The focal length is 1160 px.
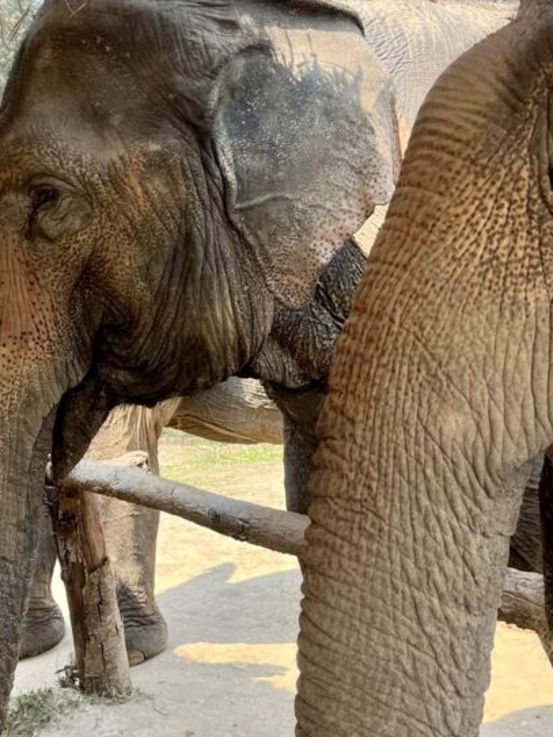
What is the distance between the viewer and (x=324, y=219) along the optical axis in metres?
2.27

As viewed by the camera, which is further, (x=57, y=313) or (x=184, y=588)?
(x=184, y=588)

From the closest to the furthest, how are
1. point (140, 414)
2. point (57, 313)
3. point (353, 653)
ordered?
point (353, 653) < point (57, 313) < point (140, 414)

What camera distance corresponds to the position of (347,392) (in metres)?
1.12

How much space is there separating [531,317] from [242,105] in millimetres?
1313

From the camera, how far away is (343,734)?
42.6 inches

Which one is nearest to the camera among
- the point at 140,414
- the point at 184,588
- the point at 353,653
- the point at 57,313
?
the point at 353,653

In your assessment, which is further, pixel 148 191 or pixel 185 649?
pixel 185 649

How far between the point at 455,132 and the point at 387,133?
125 centimetres

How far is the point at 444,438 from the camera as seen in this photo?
109 centimetres

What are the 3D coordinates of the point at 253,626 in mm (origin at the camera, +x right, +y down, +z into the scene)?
(-100, 1115, 5118)

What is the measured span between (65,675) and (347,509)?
10.6ft

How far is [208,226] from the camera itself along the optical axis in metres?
2.26

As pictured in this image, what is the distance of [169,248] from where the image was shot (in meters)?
2.25

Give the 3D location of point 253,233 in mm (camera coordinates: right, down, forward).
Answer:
(-46, -267, 2271)

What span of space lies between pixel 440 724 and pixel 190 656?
3709mm

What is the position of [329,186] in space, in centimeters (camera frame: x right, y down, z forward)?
(11, -36, 227)

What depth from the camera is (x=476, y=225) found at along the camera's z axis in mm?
1112

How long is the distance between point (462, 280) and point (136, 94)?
1306 mm

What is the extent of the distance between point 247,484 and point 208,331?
7115 mm

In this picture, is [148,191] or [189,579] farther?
[189,579]

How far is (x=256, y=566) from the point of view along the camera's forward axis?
6292 mm

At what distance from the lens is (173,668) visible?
442 centimetres
